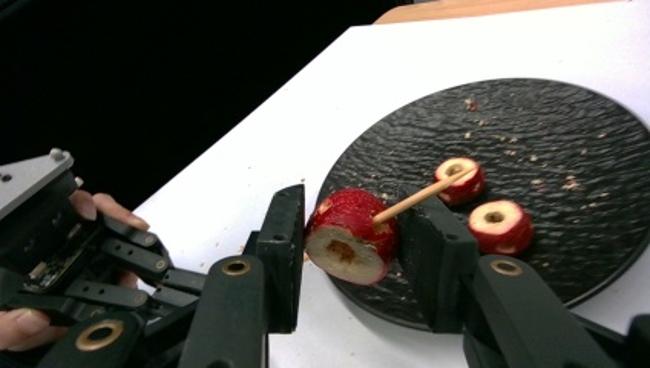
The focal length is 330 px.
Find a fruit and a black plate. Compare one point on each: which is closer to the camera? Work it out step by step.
Fruit: pixel (350, 246), depth ≈ 9.2 cm
Black plate: pixel (555, 141), depth ≈ 21.0 cm
Compare the depths: 9.2 < 21.0
Closer: fruit
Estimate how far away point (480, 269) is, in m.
0.07
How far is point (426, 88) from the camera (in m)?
0.35
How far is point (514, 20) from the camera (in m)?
0.35
